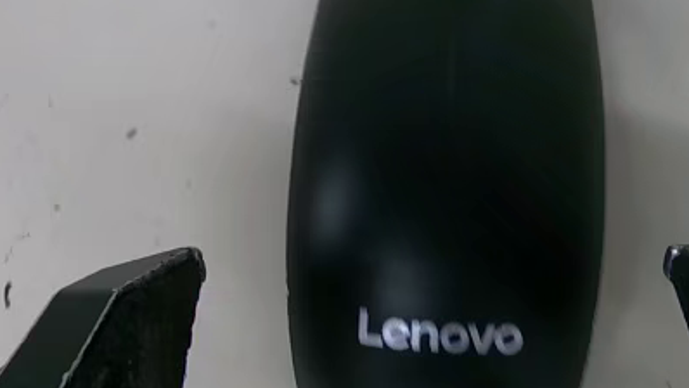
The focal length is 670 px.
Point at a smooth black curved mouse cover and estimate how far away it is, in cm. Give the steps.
Position in the image: (447, 196)
Opposite edges: (289, 200), (603, 200)
Apparent size = 603 − 289 = 314 px
Actual size ≈ 5.6 cm
Depth = focal length × actual size ÷ apparent size = 670 × 5.6 ÷ 314 = 11.9 cm
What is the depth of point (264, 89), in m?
0.15
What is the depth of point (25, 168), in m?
0.15
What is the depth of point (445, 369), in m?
0.11
